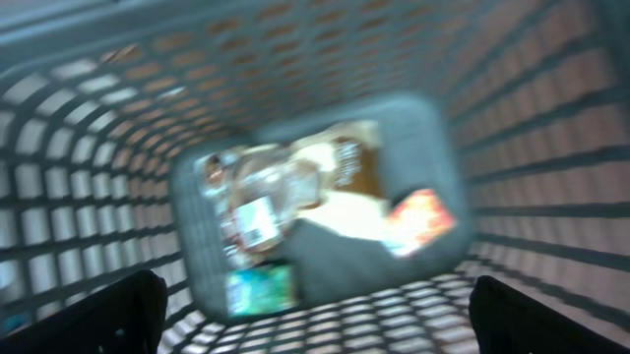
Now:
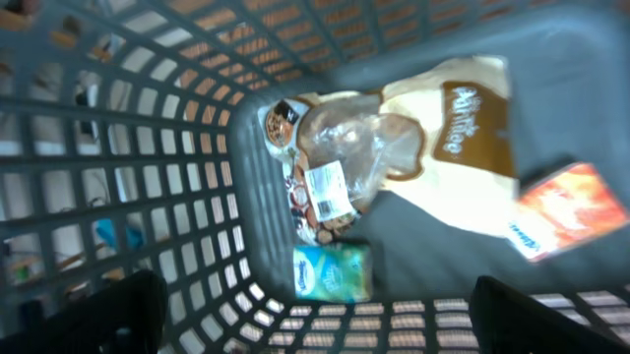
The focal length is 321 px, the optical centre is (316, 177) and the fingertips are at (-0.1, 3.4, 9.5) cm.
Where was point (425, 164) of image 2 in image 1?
[326, 194]
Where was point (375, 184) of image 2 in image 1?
[292, 213]
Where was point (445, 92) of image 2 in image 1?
[337, 144]
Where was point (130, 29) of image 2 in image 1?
[80, 89]
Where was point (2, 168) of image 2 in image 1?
out of view
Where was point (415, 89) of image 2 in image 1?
[316, 143]
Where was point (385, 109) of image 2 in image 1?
[296, 157]
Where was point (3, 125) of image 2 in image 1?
out of view
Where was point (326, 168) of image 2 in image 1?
[253, 203]
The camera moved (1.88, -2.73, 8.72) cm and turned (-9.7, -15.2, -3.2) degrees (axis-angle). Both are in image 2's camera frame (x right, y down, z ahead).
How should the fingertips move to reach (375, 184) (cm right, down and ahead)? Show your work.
Same point in image 1: (292, 213)
Lens distortion: small
Corrected for the turn = (292, 213) rotated by (9.7, 15.2, 3.2) degrees = (378, 159)
Disparity in y = 159 - 184 = -25 px
Pixels from centre = 159 - 177 = -18 px
Depth = (focal length * move down - pixels from centre * move ahead) / disparity = (321 * (-2.73) - (-18) * 8.72) / (-25) = (-876.33 - (-156.96)) / (-25) = -719.37 / (-25) = 28.8 cm
Right of the camera = (x - centre x) * depth / focal length = (375 - 316) * 28.8 / 321 = 5.3 cm
Down from the camera = (y - centre y) * depth / focal length = (184 - 177) * 28.8 / 321 = 0.6 cm
From the fingertips = (right, down, depth) - fingertips = (5.3, 0.6, 28.8) - (-0.1, 3.4, 9.5) = (5.4, -2.8, 19.3) cm
Is that point where the fingertips would close? no
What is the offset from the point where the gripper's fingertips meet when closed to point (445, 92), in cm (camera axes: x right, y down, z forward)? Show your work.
Same point in image 1: (337, 144)
Lens distortion: small, but there's too little parallax to triangulate reliably
Depth ~ 25.8 cm
Right of the camera = (x - centre x) * depth / focal length = (445 - 316) * 25.8 / 321 = 10.4 cm
Down from the camera = (y - centre y) * depth / focal length = (92 - 177) * 25.8 / 321 = -6.8 cm
From the fingertips = (right, down, depth) - fingertips = (10.4, -6.8, 25.8) - (-0.1, 3.4, 9.5) = (10.5, -10.2, 16.3) cm
Is that point where the fingertips would close? no
